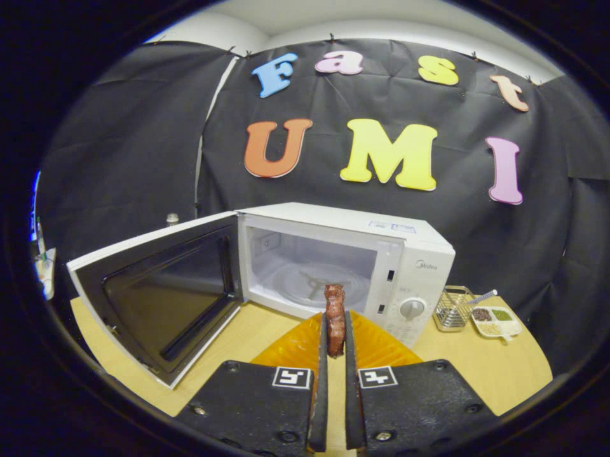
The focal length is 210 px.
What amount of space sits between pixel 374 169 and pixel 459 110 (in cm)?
49.3

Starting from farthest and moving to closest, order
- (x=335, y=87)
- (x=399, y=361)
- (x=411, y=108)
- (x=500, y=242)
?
1. (x=335, y=87)
2. (x=411, y=108)
3. (x=500, y=242)
4. (x=399, y=361)

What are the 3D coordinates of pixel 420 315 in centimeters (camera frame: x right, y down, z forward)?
(19.0, 16.6, 27.0)

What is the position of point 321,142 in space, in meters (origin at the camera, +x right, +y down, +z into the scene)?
(0.058, -0.383, 0.729)

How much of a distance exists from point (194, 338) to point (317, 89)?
3.337 feet

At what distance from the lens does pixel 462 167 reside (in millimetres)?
537

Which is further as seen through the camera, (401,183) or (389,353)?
(401,183)

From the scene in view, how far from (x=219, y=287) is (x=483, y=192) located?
34.66 inches

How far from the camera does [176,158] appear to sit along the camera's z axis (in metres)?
0.777

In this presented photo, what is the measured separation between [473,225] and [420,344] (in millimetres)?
528

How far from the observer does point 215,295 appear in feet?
1.196

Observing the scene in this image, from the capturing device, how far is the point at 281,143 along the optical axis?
2.499 ft

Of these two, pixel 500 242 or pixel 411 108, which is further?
pixel 411 108

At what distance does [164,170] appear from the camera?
780 millimetres

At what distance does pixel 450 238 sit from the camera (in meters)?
0.593

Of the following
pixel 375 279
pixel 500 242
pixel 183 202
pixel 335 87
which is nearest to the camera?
pixel 375 279

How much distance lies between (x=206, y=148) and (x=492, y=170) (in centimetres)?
119.1

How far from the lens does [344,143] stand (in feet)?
2.313

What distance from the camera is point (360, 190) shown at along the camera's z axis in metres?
0.710

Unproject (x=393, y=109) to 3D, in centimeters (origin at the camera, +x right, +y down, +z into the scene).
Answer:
(32.6, -53.7, 61.0)

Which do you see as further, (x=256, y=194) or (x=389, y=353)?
(x=256, y=194)

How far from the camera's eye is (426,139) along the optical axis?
22.98 inches

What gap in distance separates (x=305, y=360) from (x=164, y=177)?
105.2cm
